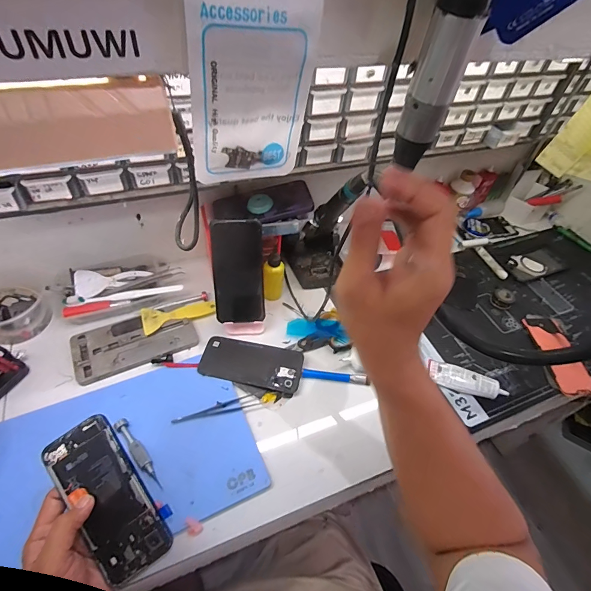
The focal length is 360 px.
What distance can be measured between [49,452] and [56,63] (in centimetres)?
37.5

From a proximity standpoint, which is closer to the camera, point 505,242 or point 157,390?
point 157,390

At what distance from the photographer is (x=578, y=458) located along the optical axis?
52.29 inches

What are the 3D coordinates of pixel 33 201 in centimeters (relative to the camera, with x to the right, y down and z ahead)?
(-30.2, -10.9, 42.0)

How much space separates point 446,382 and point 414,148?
41.4 centimetres

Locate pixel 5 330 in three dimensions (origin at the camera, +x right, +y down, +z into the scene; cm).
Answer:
(-45.2, 5.5, 56.7)

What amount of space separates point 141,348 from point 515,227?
0.883 m

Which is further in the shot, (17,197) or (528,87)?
(528,87)

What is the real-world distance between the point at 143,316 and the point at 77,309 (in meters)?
0.099

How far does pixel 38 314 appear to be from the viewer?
592 millimetres

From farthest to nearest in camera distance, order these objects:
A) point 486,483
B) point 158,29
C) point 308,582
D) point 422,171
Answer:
point 422,171 > point 308,582 > point 486,483 > point 158,29

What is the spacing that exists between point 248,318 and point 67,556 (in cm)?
35.4

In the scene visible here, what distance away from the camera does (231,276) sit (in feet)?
1.860

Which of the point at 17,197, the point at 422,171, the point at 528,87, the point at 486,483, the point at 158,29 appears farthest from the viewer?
the point at 422,171

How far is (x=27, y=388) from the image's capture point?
0.534 m

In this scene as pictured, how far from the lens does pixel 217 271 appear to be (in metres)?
0.563

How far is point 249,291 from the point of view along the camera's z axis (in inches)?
22.73

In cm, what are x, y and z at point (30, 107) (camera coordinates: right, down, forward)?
(-14.4, -10.3, 19.8)

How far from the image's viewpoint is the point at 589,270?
0.809m

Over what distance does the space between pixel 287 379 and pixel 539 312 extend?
53.0 cm

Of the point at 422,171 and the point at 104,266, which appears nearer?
the point at 104,266

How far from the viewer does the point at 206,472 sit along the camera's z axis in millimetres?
467

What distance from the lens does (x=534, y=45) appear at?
0.294 m
